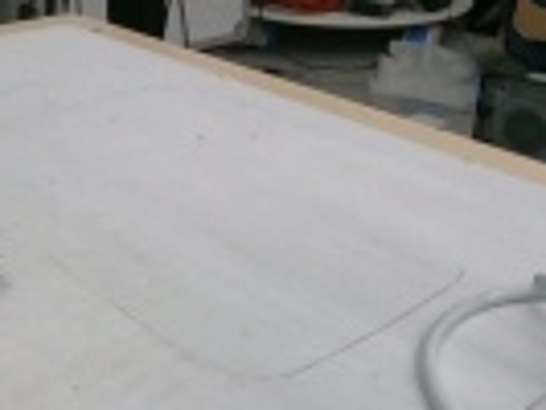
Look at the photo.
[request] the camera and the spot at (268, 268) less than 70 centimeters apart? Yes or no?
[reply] yes
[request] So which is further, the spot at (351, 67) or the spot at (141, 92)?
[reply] the spot at (351, 67)
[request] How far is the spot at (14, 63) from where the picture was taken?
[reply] about 63.7 centimeters
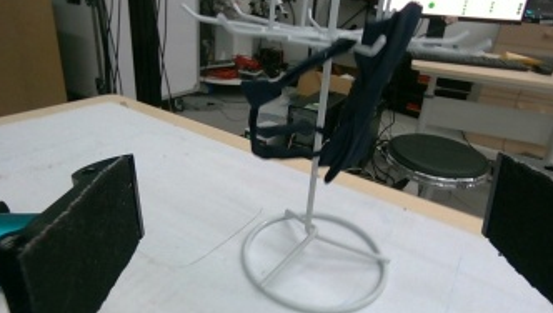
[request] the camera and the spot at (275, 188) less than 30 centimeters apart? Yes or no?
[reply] no
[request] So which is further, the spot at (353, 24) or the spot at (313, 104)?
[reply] the spot at (353, 24)
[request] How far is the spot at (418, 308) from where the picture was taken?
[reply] about 29.8 centimeters
